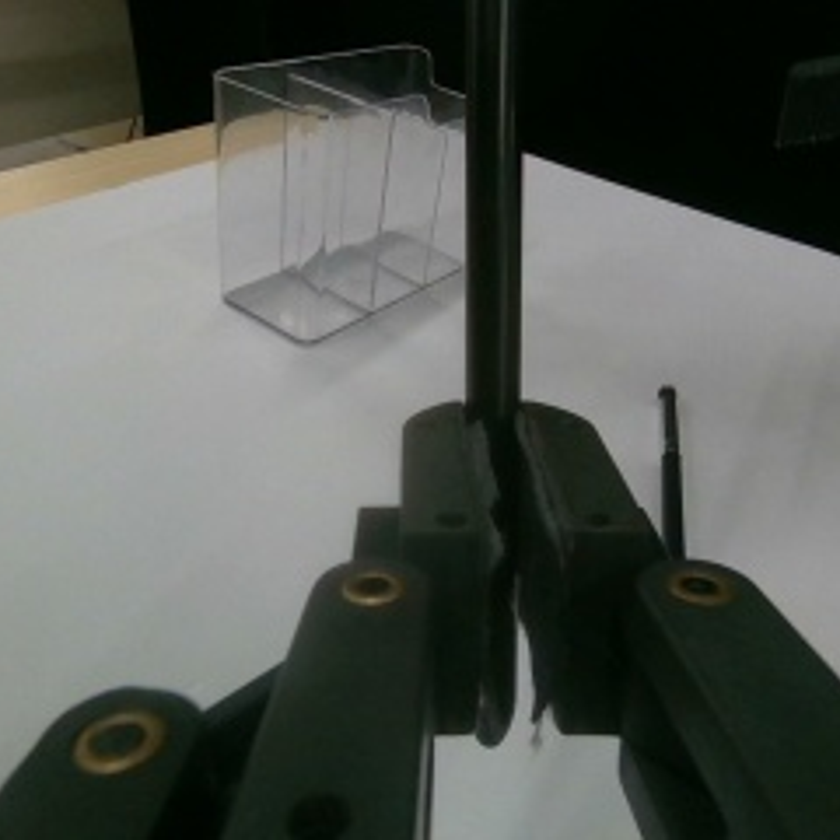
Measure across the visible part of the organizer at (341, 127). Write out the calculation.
Real span ~ 12.4 cm
Opposite edges: (338, 55), (345, 328)
Span in the image = sqrt((345 - 338)**2 + (328 - 55)**2) = 273 px
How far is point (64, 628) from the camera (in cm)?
20.6
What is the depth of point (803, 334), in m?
0.41
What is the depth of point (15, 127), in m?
1.49
